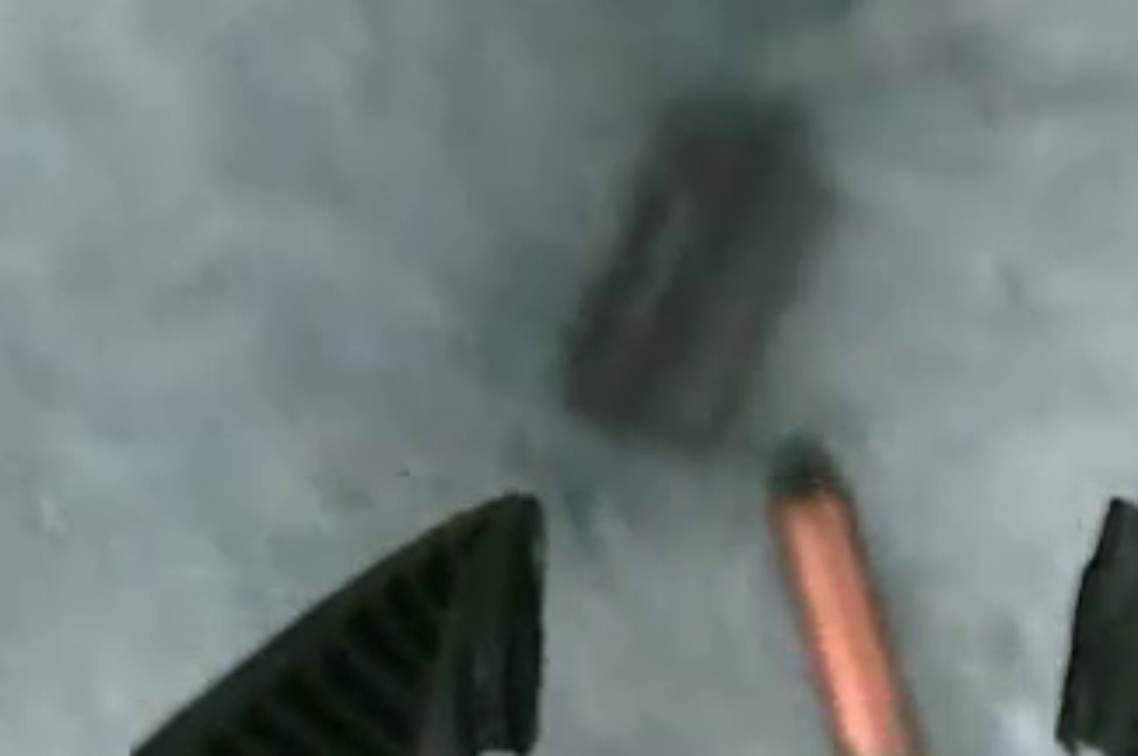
### How far would I have to move to get from the short dark sleeve at x=698, y=267 to the copper-coloured metal bolt at x=866, y=708 in a straight line? No need to be exact. Answer in a sentence.
The estimated distance from the copper-coloured metal bolt at x=866, y=708 to the short dark sleeve at x=698, y=267 is 5cm.

### What's the depth of the copper-coloured metal bolt at x=866, y=708 in this frame? No need to be exact. Answer in a sentence.
The copper-coloured metal bolt at x=866, y=708 lies at roughly 17cm from the camera.

### Range to the short dark sleeve at x=698, y=267? No need to be exact. Answer in a sentence.
The camera is separated from the short dark sleeve at x=698, y=267 by 17cm.

